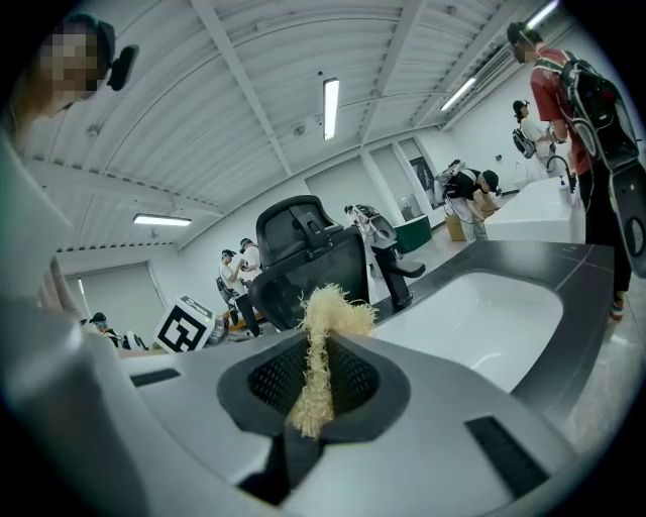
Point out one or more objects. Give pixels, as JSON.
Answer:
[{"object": "scrubber", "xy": [324, 324]}]

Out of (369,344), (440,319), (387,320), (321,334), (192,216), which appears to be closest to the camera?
(369,344)

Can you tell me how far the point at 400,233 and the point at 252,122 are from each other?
3213 millimetres

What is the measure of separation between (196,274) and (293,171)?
3.68 meters

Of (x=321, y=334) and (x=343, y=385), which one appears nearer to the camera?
(x=343, y=385)

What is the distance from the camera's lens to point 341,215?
139.90 inches

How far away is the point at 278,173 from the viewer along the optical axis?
3217 millimetres

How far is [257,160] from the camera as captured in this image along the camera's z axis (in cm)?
244.1

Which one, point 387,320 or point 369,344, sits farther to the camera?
point 387,320

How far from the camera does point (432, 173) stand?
11.231 feet

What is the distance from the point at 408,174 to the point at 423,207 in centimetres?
97.6

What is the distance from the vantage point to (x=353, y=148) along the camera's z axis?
3.33m

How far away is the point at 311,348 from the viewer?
0.327 feet

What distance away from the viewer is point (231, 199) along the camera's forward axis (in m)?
3.24

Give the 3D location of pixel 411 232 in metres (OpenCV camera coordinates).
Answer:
(1.881, -0.449, 2.910)

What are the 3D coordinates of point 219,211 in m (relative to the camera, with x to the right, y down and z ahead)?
(-2.417, -1.009, 3.146)

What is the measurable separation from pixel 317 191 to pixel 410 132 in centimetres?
317.1

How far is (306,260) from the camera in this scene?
0.48 meters
